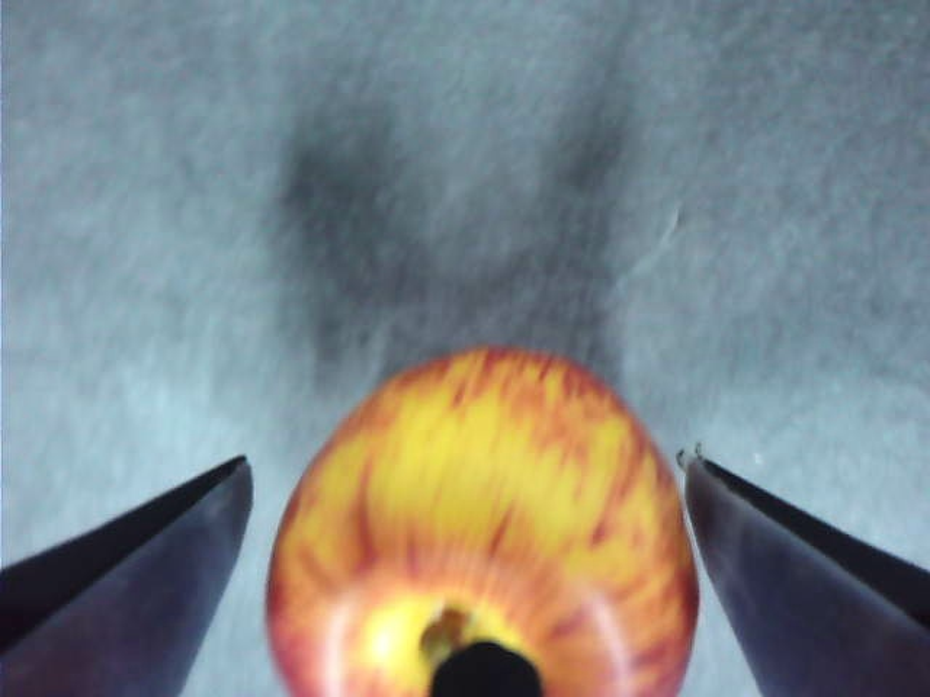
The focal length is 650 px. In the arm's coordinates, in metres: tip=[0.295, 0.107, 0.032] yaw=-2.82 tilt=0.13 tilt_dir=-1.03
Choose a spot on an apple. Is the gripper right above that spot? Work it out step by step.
Apple: pixel (480, 523)
Where the gripper would land: (475, 472)
Gap right in the image ≈ 0.002 m
Gap up in the image ≈ 0.011 m, ignoring height (the point only appears below the landing spot because of the viewpoint)
Image right, in the arm's axes = (cos(yaw), sin(yaw)) = (cos(-2.82), sin(-2.82)) = (-0.949, -0.316)
Image up, in the arm's axes = (-sin(yaw), cos(yaw)) = (0.316, -0.949)
Move = gap right × image right + gap up × image up = 0.002 × (-0.949, -0.316) + 0.011 × (0.316, -0.949) = (0.002, -0.011) m
New position = tip + move = (0.295, 0.107) + (0.002, -0.011) = (0.297, 0.096) m
Distance to move = √(0.002² + (-0.011)²) = 0.011 m
Lined up (within 0.02 m)? 0.011 < 0.02, so yes
